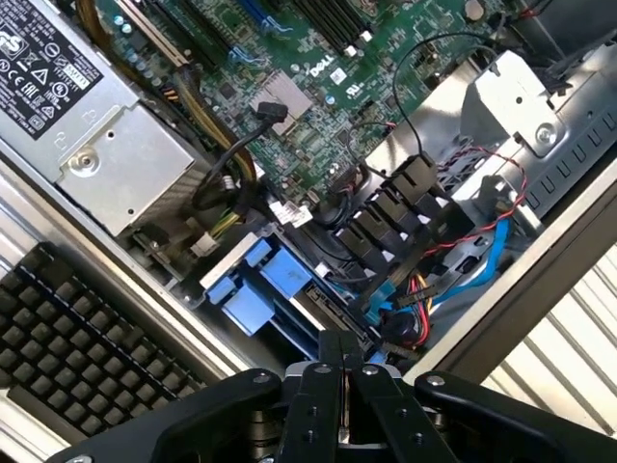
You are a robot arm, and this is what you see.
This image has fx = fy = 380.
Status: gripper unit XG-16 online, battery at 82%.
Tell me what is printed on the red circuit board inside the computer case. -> The board is green; it says DELL.
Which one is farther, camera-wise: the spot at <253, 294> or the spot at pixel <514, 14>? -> Of the two, the spot at <253, 294> and the spot at pixel <514, 14>, the farther is the spot at pixel <514, 14>.
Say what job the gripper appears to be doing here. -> It seems to be working on the inside of an open desktop computer, perhaps to take it apart or service it.
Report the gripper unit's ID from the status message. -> The gripper unit's ID is XG-16.
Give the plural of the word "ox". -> Oxen
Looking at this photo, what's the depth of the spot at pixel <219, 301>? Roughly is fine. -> From where the picture was taken, the spot at pixel <219, 301> is about 228 mm away.
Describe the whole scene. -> An open metal computer case lies on a ribbed, light-colored surface, showing a green circuit board, a power supply with a label, blue plastic parts and a tangle of cables. A black gripper reaches in from the bottom of the view. A dark, studded black object sits outside the case at the lower left.
